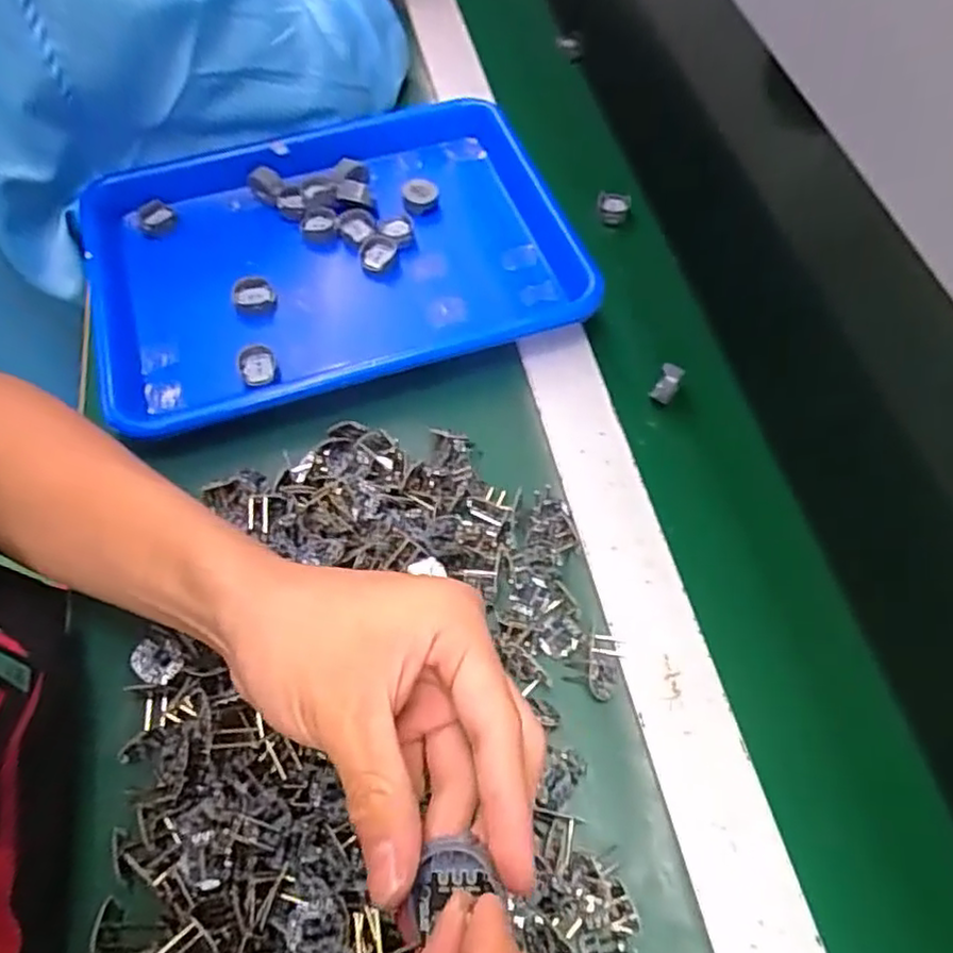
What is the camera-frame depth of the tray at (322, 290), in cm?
51.2
